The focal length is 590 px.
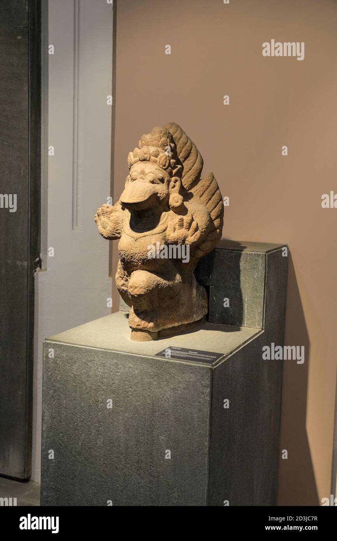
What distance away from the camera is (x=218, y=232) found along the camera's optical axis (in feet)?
8.46

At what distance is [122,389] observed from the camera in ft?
7.53

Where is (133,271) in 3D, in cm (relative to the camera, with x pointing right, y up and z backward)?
(-14, 0, -242)

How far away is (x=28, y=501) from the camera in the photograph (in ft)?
12.1

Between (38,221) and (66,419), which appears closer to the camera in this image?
(66,419)

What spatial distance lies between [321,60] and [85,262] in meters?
1.78

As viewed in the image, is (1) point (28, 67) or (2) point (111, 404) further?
(1) point (28, 67)

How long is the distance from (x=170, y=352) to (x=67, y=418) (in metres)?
0.52

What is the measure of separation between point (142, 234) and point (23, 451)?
219 centimetres

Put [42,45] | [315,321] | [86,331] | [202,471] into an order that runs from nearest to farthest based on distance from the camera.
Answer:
[202,471] < [86,331] < [315,321] < [42,45]

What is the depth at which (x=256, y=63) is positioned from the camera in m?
3.06

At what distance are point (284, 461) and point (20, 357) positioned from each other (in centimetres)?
178

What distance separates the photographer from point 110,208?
258cm

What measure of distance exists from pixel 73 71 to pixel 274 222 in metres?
1.54

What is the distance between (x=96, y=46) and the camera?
349 cm

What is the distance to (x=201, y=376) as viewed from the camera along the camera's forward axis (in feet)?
7.04

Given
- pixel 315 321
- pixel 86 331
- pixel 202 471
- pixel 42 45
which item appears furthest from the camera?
pixel 42 45

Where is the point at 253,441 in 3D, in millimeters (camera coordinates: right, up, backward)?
(393, -793, -2750)

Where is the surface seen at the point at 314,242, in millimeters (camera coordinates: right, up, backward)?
(749, 145, -3047)

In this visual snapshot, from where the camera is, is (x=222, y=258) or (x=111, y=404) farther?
(x=222, y=258)

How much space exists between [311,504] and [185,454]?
1.32 m

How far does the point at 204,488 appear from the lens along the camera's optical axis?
2.18 meters

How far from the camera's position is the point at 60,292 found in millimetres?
3783
